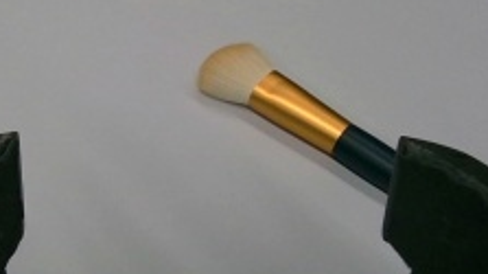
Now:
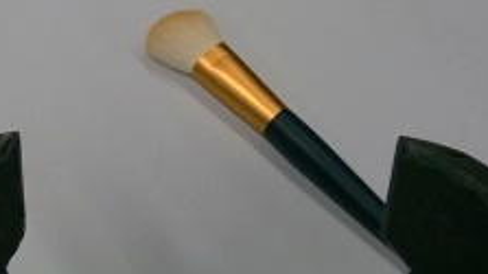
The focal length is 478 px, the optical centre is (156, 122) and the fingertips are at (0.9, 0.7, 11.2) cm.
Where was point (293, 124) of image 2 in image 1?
[364, 139]
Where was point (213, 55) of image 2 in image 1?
[268, 83]
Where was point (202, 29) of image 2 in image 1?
[254, 59]
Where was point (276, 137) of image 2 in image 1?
[348, 154]
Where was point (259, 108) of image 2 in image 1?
[324, 127]
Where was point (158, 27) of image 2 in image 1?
[210, 61]
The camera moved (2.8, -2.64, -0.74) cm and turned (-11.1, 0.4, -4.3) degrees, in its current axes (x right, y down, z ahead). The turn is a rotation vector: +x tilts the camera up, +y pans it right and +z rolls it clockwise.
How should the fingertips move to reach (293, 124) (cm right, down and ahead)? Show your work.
Match in image 1: (364, 139)
Lens distortion: small
With the camera's turn undone = (364, 139) rotated by (11.1, -0.4, 4.3) degrees = (363, 62)
Shift in x = 363 - 293 = 70 px
Pixels from centre = 363 - 156 = 207 px
Depth = (focal length * move right - pixels from centre * move ahead) / shift = (478 * 2.8 - 207 * (-0.74)) / 70 = (1338.4 - (-153.18)) / 70 = 1491.58 / 70 = 21.3 cm
Right of the camera = (x - centre x) * depth / focal length = (293 - 156) * 21.3 / 478 = 6.1 cm
Down from the camera = (y - centre y) * depth / focal length = (124 - 122) * 21.3 / 478 = 0.1 cm
From the fingertips = (right, down, depth) - fingertips = (6.1, 0.1, 21.3) - (0.9, 0.7, 11.2) = (5.2, -0.6, 10.1) cm
Between the fingers? no
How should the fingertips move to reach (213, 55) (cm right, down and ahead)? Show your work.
Match in image 1: (268, 83)
Lens distortion: small
With the camera's turn undone = (268, 83) rotated by (11.1, -0.4, 4.3) degrees = (274, -4)
Shift in x = 274 - 213 = 61 px
Pixels from centre = 274 - 156 = 118 px
Depth = (focal length * move right - pixels from centre * move ahead) / shift = (478 * 2.8 - 118 * (-0.74)) / 61 = (1338.4 - (-87.32)) / 61 = 1425.72 / 61 = 23.4 cm
Right of the camera = (x - centre x) * depth / focal length = (213 - 156) * 23.4 / 478 = 2.8 cm
Down from the camera = (y - centre y) * depth / focal length = (55 - 122) * 23.4 / 478 = -3.3 cm
From the fingertips = (right, down, depth) - fingertips = (2.8, -3.3, 23.4) - (0.9, 0.7, 11.2) = (1.9, -4.0, 12.2) cm
Between the fingers? no
